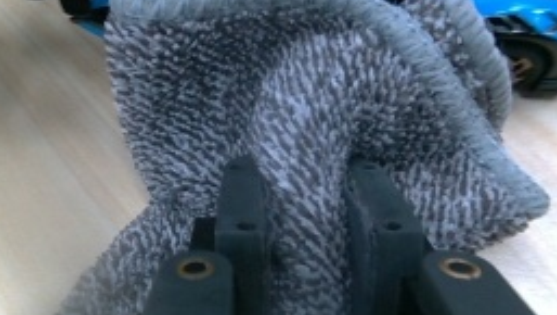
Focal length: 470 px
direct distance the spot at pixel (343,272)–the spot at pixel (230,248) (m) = 0.022
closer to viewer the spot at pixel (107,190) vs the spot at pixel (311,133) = spot at pixel (311,133)
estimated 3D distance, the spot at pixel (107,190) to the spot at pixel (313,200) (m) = 0.083
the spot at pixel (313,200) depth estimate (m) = 0.081
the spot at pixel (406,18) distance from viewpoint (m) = 0.082
